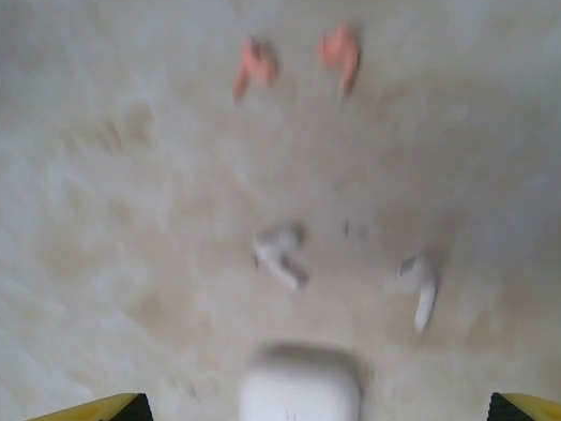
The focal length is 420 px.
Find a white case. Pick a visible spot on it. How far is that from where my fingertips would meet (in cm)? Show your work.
Where the fingertips would meet: at (321, 414), depth ≈ 9.3 cm
White case: at (300, 406), depth ≈ 19.7 cm
Ahead = object depth - fingertip depth = 19.7 - 9.3 = 10.4 cm
Right of the fingertips ≈ -0.9 cm
Down from the fingertips ≈ 3.6 cm
Straight-line distance = sqrt(ahead^2 + right^2 + down^2) = sqrt(10.4^2 + (-0.9)^2 + 3.6^2) = 11.0 cm
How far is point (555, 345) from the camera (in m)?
0.18
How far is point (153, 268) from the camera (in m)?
0.25
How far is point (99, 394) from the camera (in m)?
0.25
